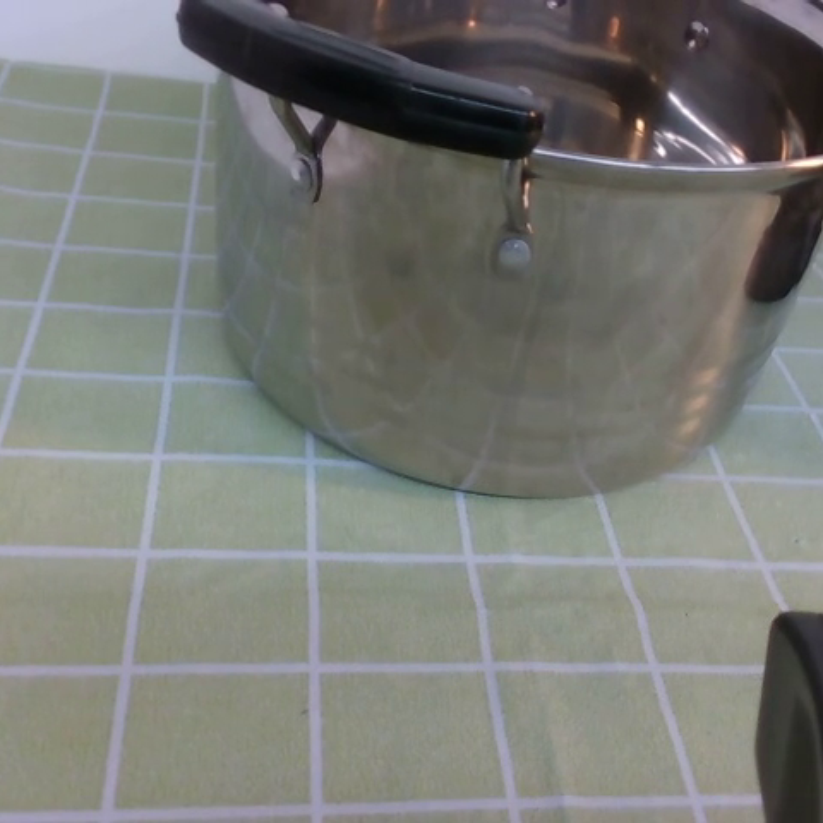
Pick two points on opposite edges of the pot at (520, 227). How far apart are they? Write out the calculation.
Actual size ≈ 18.8 cm
Edge pixels: (218, 248), (816, 248)
Size in the image = 816 − 218 = 598 px
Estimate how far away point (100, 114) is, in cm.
51.8
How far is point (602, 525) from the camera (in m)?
0.345
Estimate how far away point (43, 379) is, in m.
0.361
